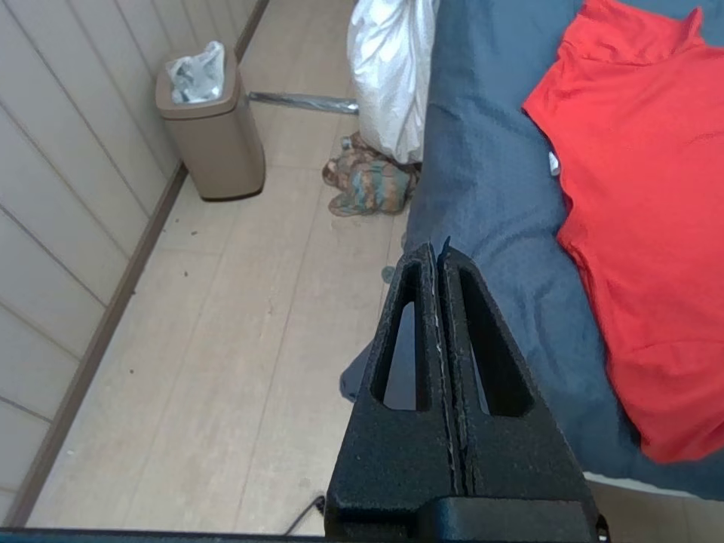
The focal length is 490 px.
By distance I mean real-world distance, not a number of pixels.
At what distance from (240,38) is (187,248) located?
36.96 inches

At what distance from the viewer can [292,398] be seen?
1.14 metres

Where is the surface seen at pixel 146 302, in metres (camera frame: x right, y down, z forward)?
(-0.563, 0.083, 1.324)

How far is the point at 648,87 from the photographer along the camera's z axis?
575 millimetres

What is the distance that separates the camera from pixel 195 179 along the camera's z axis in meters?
1.44

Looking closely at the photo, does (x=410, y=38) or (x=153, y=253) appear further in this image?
(x=153, y=253)

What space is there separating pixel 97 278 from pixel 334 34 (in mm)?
1292

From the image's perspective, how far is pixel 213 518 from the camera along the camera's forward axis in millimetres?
1025

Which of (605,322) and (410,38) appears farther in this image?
(410,38)

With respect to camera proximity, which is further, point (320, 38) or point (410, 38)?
point (320, 38)

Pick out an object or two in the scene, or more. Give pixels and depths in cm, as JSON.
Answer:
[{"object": "T-shirt", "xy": [723, 210], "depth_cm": 47.5}]

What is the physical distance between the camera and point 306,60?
1.86m

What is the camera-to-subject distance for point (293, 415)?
3.678 ft

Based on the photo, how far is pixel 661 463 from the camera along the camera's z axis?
0.47m

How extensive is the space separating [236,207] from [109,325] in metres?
0.46

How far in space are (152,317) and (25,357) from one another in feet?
0.94

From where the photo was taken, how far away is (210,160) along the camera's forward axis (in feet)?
4.53

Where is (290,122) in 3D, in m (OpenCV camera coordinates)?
(-0.235, -0.493, 1.657)
